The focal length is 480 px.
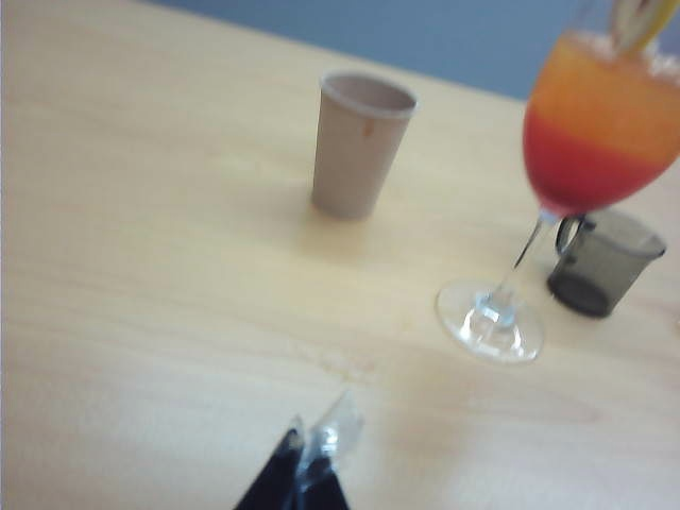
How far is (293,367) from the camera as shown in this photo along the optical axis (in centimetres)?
25.9

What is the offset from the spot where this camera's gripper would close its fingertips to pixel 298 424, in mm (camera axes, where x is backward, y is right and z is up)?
(-138, -15, -43)

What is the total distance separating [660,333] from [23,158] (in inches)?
18.91

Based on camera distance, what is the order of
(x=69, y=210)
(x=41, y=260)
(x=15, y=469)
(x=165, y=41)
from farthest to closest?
(x=165, y=41) → (x=69, y=210) → (x=41, y=260) → (x=15, y=469)

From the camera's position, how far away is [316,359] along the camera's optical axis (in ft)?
0.873

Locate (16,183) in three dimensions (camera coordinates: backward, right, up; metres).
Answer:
(-0.324, -0.223, 0.049)

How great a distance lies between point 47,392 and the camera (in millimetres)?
217

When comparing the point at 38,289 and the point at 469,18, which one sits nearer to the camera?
the point at 38,289

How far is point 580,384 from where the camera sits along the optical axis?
0.298 m

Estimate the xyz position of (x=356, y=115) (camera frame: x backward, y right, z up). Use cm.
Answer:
(-31.9, 0.5, 9.3)

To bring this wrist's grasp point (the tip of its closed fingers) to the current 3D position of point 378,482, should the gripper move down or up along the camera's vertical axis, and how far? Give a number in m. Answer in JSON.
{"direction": "down", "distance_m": 0.065}

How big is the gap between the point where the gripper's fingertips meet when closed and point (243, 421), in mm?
145

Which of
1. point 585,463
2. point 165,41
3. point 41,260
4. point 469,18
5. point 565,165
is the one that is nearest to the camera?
point 565,165

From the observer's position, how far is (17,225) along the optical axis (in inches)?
11.58

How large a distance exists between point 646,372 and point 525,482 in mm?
142

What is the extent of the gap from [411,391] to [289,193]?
0.644ft

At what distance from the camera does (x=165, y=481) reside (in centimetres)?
20.0

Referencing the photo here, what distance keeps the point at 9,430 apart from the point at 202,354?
86mm

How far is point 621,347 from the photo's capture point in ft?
1.096

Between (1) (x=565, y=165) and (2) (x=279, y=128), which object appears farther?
(2) (x=279, y=128)

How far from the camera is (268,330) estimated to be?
27.4cm

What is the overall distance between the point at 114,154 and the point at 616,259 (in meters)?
0.374

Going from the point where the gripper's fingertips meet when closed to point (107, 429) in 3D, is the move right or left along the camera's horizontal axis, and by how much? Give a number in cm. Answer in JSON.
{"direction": "left", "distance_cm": 9.6}

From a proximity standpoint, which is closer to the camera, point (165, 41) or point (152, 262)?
point (152, 262)

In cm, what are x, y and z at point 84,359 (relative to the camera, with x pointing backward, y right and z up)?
(-23.5, -12.8, -5.0)

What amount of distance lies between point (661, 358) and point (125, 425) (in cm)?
33.7

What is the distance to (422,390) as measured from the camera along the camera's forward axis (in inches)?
10.46
